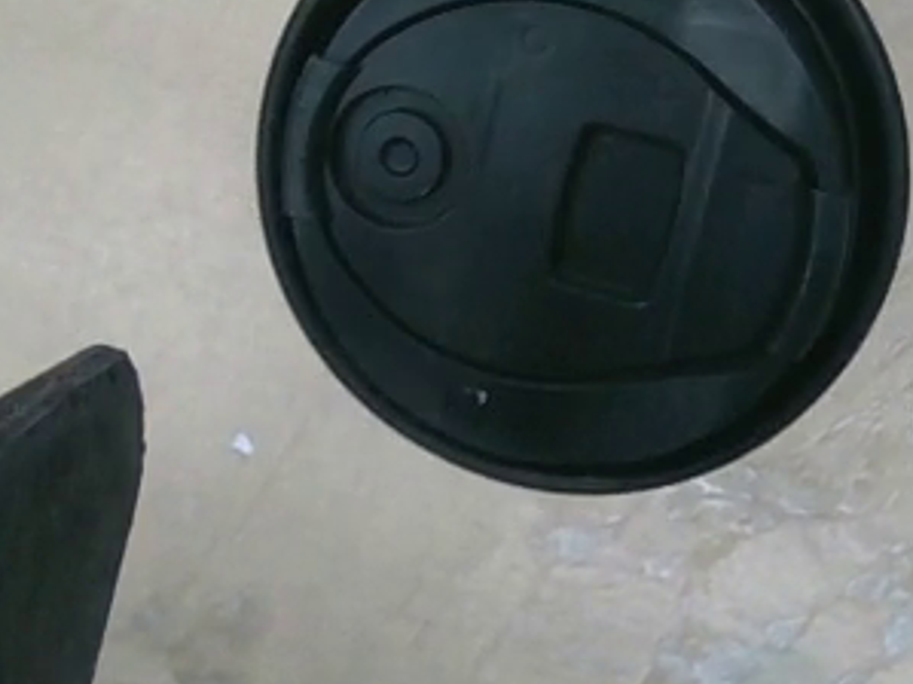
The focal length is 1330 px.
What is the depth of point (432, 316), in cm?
17.4
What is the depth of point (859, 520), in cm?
30.0
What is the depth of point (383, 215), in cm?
17.4
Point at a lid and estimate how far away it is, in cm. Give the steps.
Location: (584, 172)
Endpoints: (261, 166), (905, 166)
Apparent span = 905 - 261 = 644 px
Real span: about 8.4 cm
Depth = focal length * real span / apparent span = 1330 * 8.4 / 644 = 17.3 cm
